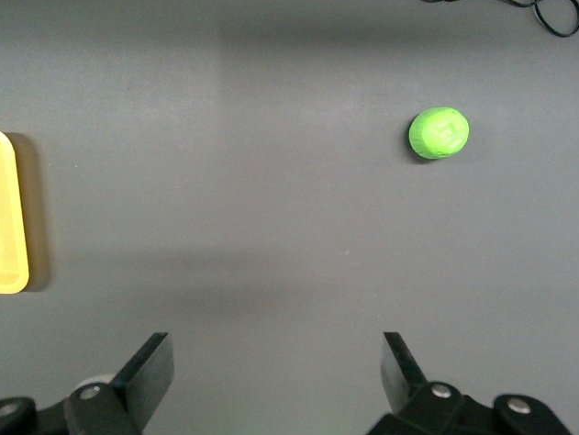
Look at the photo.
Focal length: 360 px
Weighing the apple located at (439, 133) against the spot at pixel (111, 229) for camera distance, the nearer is the apple located at (439, 133).
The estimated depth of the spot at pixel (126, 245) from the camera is 58.8cm.
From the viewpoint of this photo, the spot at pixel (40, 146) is 56.4cm away.
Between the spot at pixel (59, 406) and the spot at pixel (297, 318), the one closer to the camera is the spot at pixel (59, 406).
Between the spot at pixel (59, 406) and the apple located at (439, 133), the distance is 48.1cm.
